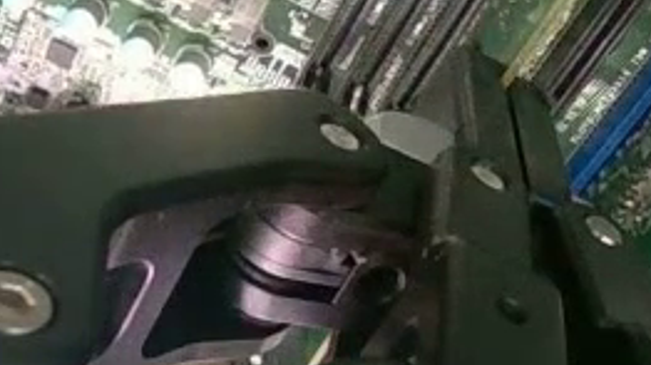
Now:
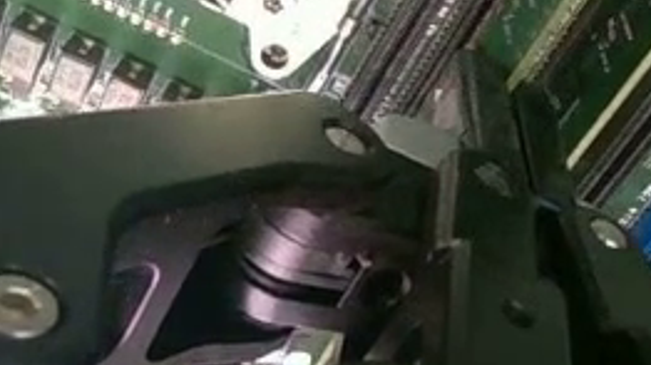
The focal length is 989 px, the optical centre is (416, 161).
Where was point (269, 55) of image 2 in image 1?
out of view
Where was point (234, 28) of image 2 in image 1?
out of view
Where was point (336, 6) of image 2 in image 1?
out of view
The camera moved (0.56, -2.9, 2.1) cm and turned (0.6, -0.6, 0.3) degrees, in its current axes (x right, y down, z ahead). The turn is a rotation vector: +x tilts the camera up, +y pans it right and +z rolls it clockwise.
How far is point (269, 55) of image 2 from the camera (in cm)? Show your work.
In image 1: out of view, so can't triangulate
Estimated depth: about 19.5 cm
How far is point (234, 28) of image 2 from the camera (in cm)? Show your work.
In image 1: out of view, so can't triangulate
Estimated depth: about 19.1 cm
